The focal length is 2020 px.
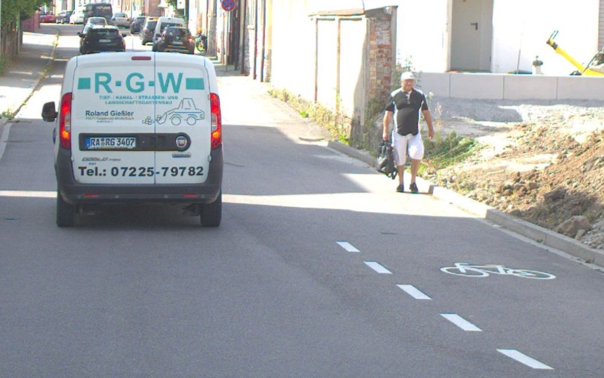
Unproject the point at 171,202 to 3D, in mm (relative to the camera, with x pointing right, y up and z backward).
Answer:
(-1320, -138, -20406)

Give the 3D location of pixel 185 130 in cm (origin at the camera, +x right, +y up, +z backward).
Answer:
(-119, 59, -2043)

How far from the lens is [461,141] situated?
32.9 meters

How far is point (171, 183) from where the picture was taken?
67.1ft

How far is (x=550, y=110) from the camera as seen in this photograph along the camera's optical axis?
1458 inches

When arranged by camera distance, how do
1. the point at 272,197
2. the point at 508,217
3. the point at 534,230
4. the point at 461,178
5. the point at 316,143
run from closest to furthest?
the point at 534,230 → the point at 508,217 → the point at 272,197 → the point at 461,178 → the point at 316,143

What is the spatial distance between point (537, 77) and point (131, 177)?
1808cm

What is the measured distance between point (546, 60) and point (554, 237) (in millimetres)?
24415

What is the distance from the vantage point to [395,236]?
21.3m

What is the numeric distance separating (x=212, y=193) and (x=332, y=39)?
2614 centimetres

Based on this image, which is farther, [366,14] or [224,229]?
[366,14]

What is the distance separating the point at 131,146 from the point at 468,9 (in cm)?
2674

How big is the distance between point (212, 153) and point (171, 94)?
2.41ft

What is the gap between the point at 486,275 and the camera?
17700mm

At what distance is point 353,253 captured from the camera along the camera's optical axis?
755 inches

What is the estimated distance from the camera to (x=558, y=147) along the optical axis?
32029 millimetres

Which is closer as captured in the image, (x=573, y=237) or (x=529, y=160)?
(x=573, y=237)

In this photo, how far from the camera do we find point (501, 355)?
12.2 meters

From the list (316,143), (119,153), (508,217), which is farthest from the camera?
(316,143)

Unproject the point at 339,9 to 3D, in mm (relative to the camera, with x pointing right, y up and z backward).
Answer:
(894, 4213, -47845)

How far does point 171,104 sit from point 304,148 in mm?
16586

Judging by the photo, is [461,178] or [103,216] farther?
[461,178]

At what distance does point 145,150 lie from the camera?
20.2 m
